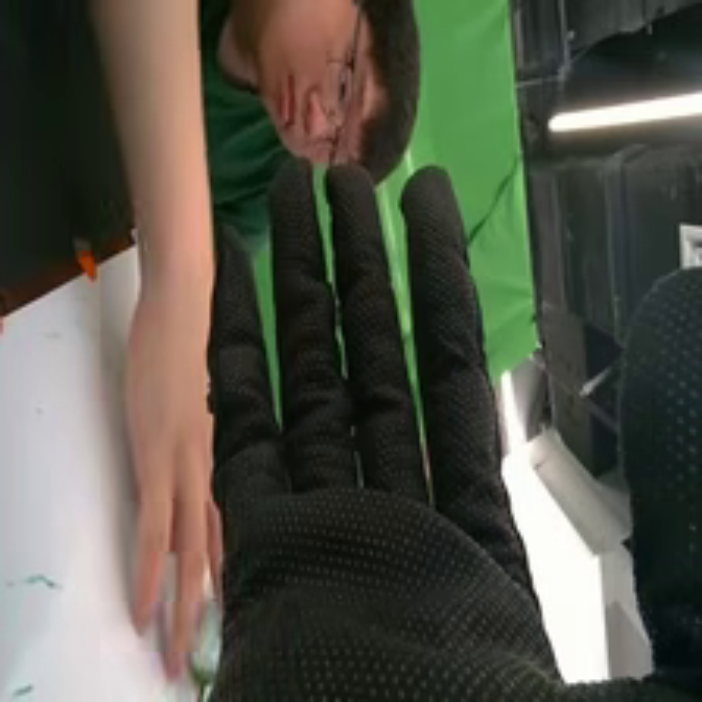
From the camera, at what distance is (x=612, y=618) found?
245.1 cm

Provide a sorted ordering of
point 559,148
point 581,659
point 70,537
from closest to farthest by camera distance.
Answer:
point 70,537
point 559,148
point 581,659

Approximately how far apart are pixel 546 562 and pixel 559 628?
269 mm

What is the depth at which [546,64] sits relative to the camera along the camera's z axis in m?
2.067

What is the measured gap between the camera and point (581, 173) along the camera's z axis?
192.7 centimetres

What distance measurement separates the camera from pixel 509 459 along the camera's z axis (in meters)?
3.436

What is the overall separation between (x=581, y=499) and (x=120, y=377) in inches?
133.76

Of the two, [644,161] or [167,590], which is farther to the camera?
[644,161]

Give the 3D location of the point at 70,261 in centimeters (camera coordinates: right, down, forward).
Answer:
(-18.1, -3.1, 22.4)

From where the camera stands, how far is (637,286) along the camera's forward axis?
70.60 inches

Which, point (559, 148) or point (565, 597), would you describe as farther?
point (565, 597)

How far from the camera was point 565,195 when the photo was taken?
6.764 ft

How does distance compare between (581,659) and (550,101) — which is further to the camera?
(581,659)

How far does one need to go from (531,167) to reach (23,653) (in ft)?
8.442

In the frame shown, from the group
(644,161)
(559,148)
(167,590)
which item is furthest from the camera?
(559,148)

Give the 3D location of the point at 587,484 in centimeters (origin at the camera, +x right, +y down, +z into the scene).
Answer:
(195.2, 63.8, 293.9)

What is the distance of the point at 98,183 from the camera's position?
26.8cm

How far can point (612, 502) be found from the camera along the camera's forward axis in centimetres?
275.9

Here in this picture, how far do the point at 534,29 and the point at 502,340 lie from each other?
4.566ft

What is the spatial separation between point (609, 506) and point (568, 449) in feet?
1.487

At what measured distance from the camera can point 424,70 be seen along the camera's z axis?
3.978ft

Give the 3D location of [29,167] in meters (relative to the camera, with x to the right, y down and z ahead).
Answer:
(-0.192, -0.060, 0.208)

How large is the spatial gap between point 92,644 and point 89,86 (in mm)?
241
